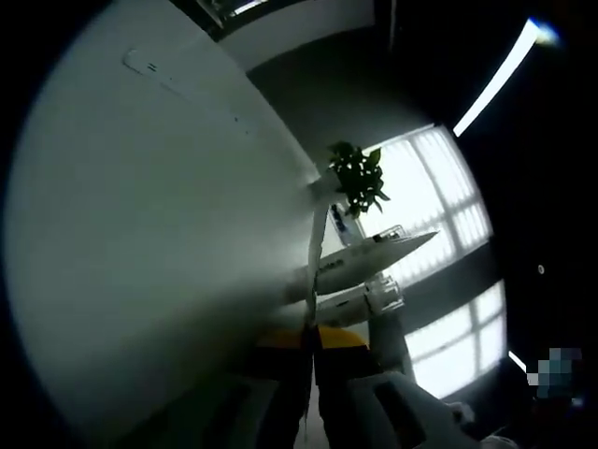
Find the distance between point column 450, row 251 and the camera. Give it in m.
approximately 2.01 m

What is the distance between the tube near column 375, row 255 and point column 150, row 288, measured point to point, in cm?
approximately 19 cm

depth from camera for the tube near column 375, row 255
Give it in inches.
approximately 8 in

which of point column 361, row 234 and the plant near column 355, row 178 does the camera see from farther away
point column 361, row 234

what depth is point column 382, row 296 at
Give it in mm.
approximately 201 mm

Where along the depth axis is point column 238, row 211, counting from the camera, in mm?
approximately 200 mm

